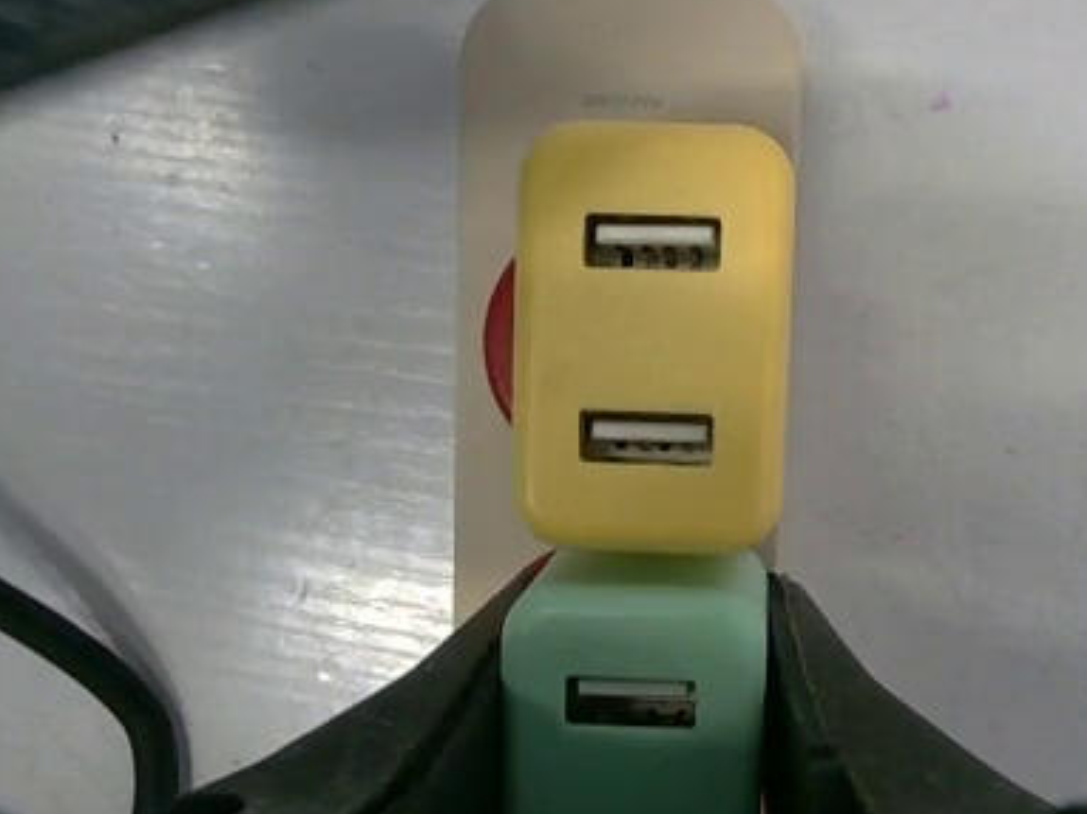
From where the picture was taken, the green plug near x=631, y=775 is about 9.9 cm away.
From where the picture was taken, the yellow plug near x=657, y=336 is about 9.4 cm away.
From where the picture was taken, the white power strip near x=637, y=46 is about 15.0 cm away.
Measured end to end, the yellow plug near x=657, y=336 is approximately 3.6 cm.
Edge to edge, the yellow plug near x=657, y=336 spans 2.4 cm.
